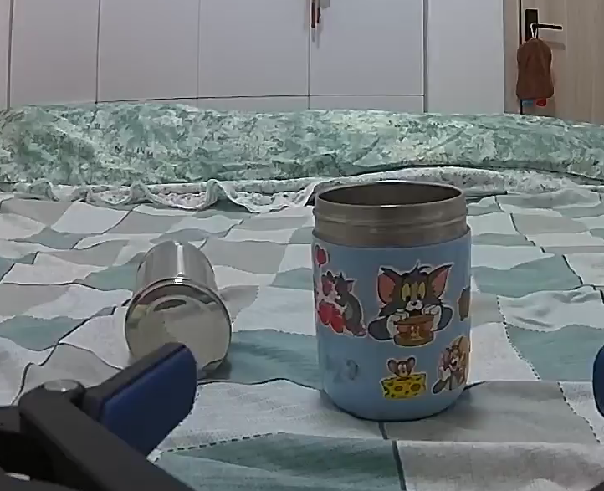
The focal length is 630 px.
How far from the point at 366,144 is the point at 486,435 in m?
0.92

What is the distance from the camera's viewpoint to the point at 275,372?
365 millimetres

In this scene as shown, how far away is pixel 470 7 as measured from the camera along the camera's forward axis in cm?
215.9

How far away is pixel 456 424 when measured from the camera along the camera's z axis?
287 mm

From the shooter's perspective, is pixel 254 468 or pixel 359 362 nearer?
pixel 254 468

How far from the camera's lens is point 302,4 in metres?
2.21

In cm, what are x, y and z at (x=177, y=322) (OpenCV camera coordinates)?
(-7.3, 4.5, 36.1)

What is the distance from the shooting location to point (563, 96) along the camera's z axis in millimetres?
2188

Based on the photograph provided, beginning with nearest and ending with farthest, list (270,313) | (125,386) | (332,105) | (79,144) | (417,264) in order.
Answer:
(125,386)
(417,264)
(270,313)
(79,144)
(332,105)

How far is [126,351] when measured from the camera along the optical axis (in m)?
0.38

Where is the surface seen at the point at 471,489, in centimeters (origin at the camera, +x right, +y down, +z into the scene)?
(6.2, 9.6, 22.3)

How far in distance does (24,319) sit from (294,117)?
2.850 ft

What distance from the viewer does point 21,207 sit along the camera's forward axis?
949 millimetres

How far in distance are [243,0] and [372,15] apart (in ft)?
1.61

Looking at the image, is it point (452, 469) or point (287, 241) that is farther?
point (287, 241)

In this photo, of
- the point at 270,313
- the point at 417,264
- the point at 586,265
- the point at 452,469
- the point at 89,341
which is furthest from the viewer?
the point at 586,265

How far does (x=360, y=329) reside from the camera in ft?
0.97

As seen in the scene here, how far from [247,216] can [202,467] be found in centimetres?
76.6

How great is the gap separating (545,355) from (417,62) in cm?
201.1

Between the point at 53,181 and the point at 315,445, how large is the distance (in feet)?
3.48

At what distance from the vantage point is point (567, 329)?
1.355 feet

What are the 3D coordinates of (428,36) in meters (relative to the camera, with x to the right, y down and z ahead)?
(0.459, -0.774, 2.195)

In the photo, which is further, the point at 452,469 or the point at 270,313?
the point at 270,313
